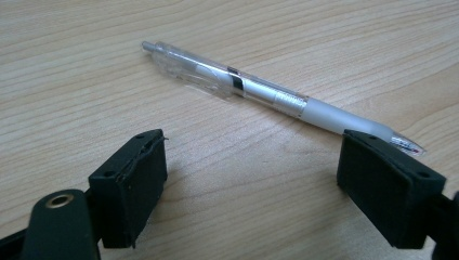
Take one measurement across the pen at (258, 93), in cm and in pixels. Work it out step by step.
True size: about 14.7 cm
Edges: (152, 54), (421, 153)
Apparent size = sqrt((421 - 152)^2 + (153 - 54)^2) = 287 px
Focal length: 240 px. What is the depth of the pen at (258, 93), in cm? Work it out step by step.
Depth = focal length * true size / apparent size = 240 * 14.7 / 287 = 12.3 cm
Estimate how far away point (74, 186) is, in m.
0.104
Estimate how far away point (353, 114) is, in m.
0.114
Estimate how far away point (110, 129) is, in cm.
11.6
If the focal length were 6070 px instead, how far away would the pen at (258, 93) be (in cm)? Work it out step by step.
Depth = focal length * true size / apparent size = 6070 * 14.7 / 287 = 310.9 cm
